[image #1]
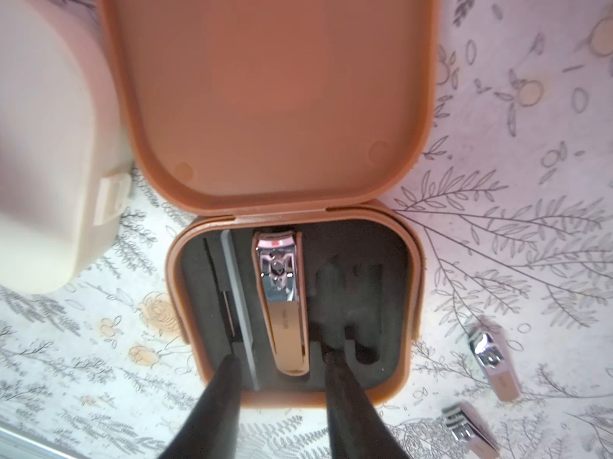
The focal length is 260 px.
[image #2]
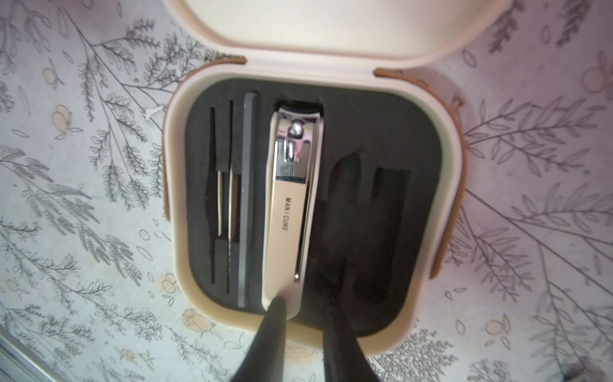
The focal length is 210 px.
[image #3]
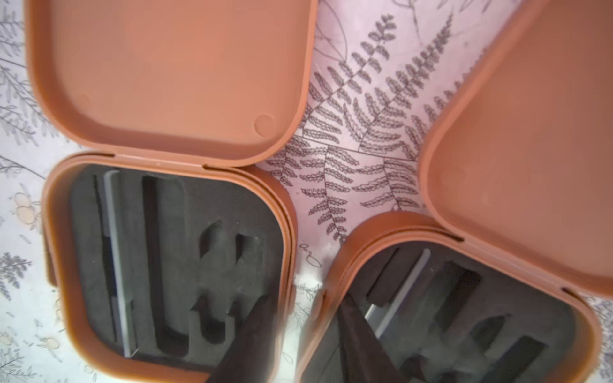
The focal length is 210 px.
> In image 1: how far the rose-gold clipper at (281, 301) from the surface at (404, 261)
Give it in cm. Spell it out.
five centimetres
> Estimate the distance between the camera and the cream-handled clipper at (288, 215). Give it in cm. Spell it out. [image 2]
nine centimetres
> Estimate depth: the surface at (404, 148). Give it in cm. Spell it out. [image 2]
eight centimetres
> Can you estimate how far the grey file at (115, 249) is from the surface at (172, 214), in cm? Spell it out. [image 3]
three centimetres
